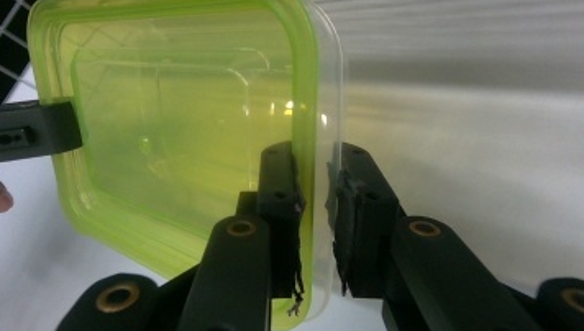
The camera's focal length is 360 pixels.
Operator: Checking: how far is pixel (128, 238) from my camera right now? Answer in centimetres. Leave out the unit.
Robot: 17.1
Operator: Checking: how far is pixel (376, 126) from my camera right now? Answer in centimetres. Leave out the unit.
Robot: 17.6
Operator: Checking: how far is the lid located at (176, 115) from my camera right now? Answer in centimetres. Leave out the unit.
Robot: 16.2
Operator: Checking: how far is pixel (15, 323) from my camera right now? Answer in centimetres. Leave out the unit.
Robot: 25.6
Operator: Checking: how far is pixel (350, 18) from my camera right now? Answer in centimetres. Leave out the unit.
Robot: 21.2
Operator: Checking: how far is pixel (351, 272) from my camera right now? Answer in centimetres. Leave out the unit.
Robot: 8.1
